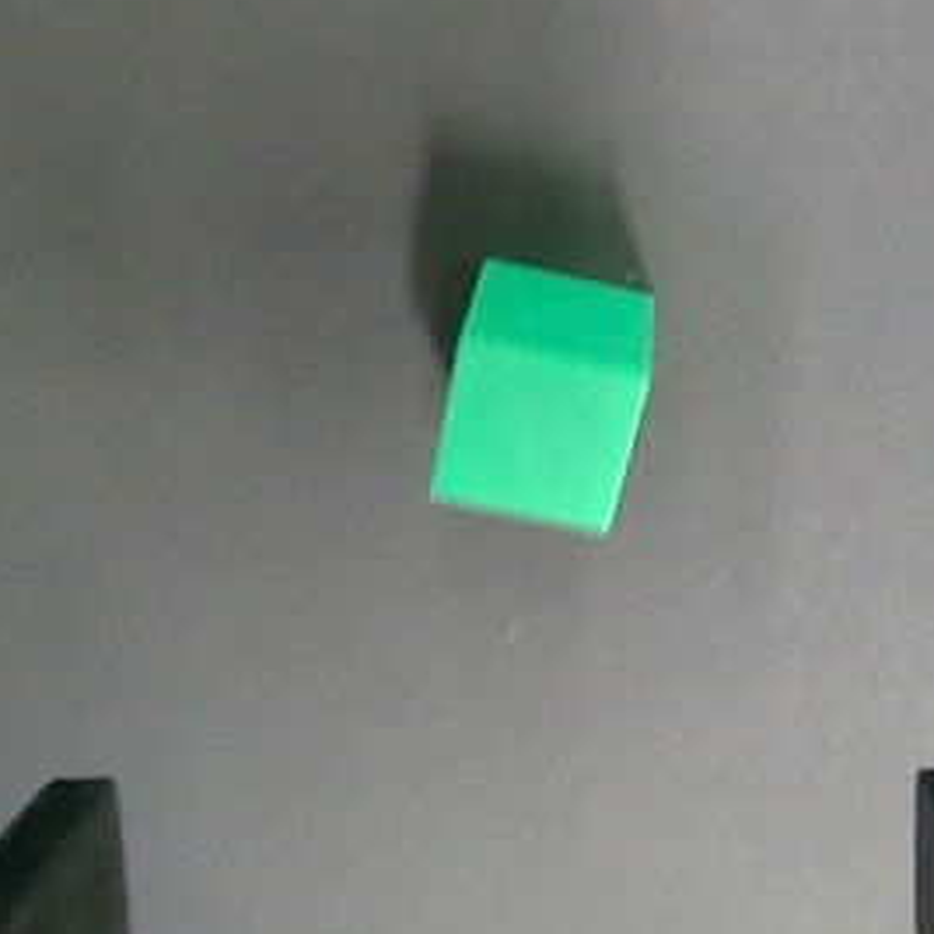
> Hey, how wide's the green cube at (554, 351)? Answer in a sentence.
I'd say 3.4 cm.
